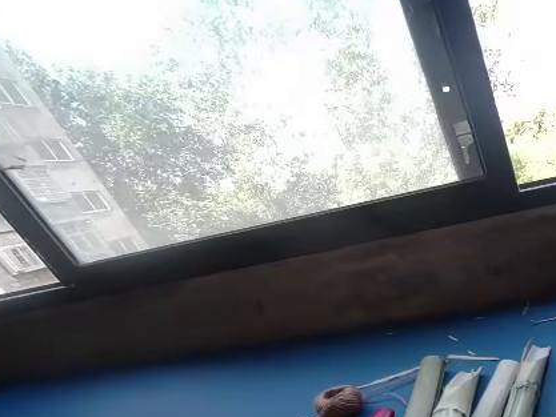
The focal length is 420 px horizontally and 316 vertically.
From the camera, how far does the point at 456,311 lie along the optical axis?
2.403 ft

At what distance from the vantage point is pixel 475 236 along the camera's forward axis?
708 mm

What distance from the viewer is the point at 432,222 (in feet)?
2.42

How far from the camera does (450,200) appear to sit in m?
0.72

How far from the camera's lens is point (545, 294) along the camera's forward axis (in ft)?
2.12

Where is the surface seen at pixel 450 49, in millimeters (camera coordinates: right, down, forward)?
(263, -323, 689)

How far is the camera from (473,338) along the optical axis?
0.58 meters

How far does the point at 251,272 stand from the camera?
936mm

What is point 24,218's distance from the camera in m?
1.15

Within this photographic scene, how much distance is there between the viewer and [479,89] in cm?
67.5
